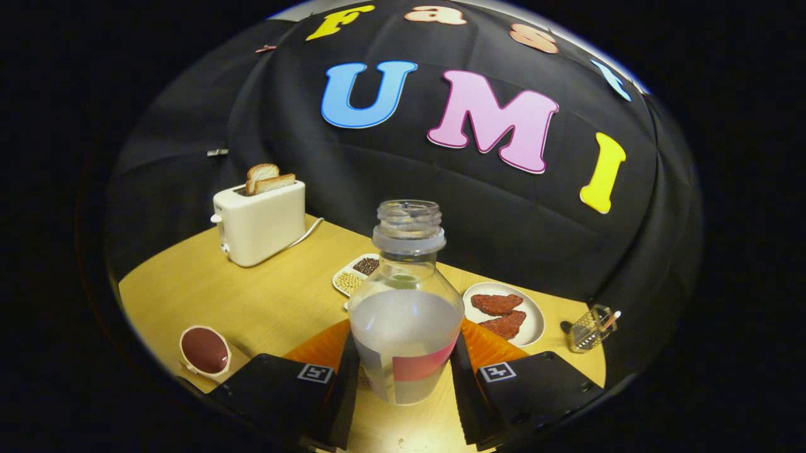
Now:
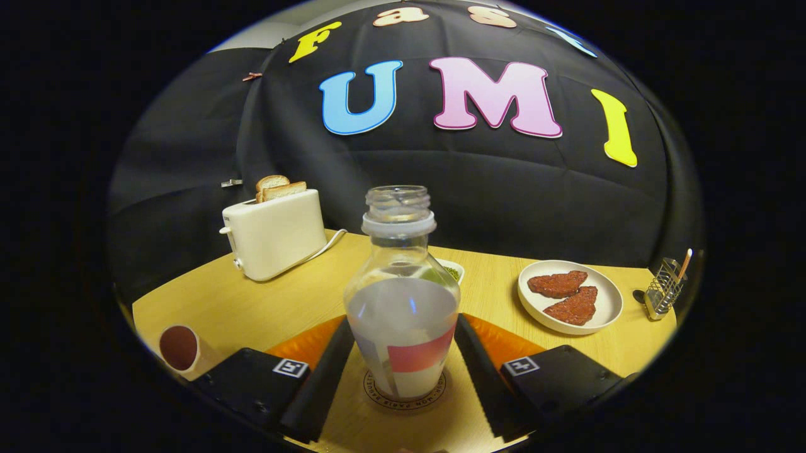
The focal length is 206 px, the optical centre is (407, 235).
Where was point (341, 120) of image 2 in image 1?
[339, 111]
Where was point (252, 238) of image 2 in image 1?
[242, 228]
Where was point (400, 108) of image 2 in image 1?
[400, 113]
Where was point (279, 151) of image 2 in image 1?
[270, 129]
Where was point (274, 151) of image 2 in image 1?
[265, 128]
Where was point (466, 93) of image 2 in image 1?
[467, 112]
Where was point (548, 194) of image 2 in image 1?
[512, 220]
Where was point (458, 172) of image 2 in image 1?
[436, 186]
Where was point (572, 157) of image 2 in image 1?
[545, 194]
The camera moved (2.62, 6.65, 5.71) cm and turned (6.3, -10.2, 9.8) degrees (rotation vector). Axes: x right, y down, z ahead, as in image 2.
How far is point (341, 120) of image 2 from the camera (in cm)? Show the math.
In image 1: (339, 111)
Lens distortion: too large to triangulate
Depth by eye ~ 52.2 cm
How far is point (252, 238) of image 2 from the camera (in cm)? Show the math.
In image 1: (242, 228)
Lens distortion: too large to triangulate
Depth by eye ~ 29.5 cm
